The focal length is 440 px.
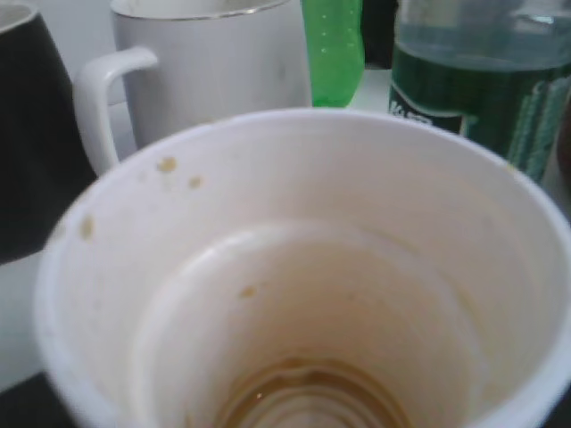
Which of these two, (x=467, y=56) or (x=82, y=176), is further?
(x=82, y=176)

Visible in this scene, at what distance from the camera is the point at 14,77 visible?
16.5 cm

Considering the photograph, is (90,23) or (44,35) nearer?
(44,35)

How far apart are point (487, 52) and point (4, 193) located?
17.9 cm

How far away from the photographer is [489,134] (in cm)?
13.8

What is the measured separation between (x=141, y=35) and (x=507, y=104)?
130 millimetres

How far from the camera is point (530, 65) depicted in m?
0.128

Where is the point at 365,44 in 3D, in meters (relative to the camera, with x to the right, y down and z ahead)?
(0.065, -0.126, 0.357)

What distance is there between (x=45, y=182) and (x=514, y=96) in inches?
6.95

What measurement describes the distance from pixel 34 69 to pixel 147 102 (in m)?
0.044

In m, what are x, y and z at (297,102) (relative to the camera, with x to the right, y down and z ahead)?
(0.006, -0.044, 0.200)

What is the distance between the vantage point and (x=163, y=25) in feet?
0.535

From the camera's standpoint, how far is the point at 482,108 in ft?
0.443

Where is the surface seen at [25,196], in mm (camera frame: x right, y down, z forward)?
(-105, -1, 179)

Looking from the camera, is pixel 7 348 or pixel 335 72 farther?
pixel 335 72

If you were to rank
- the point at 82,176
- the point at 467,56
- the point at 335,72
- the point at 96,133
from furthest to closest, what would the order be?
the point at 335,72
the point at 82,176
the point at 96,133
the point at 467,56

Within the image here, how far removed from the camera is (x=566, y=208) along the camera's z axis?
196 mm

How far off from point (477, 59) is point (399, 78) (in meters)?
0.028

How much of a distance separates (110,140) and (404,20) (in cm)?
11.3

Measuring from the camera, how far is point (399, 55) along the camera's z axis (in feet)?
0.490

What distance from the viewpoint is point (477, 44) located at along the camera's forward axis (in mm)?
129

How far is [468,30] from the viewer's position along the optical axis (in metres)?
0.128

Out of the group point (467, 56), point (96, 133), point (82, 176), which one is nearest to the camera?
point (467, 56)
